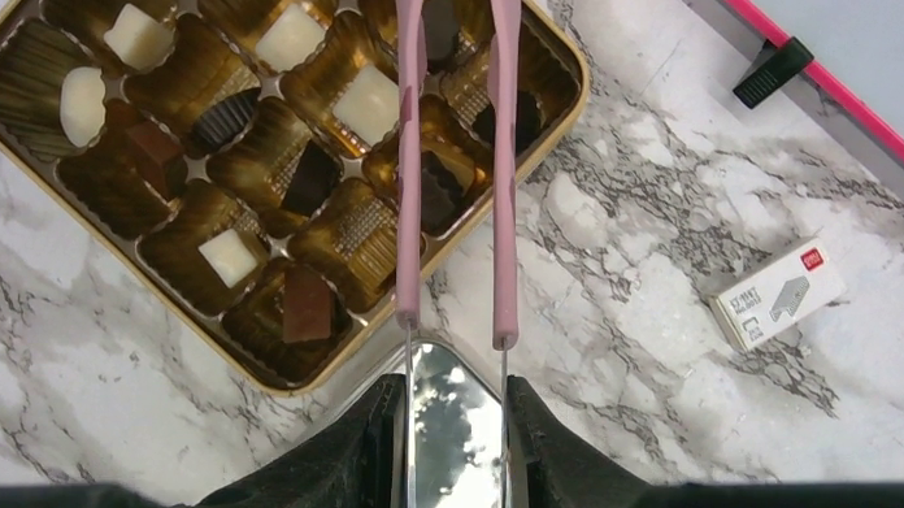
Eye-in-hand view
Would you be wrong to say the gold tin at (39, 42) is in neither the centre nor the left of the picture?
Answer:
yes
For someone looking through this camera's viewfinder, is the gold tin at (39, 42) on their left or right?
Answer:
left
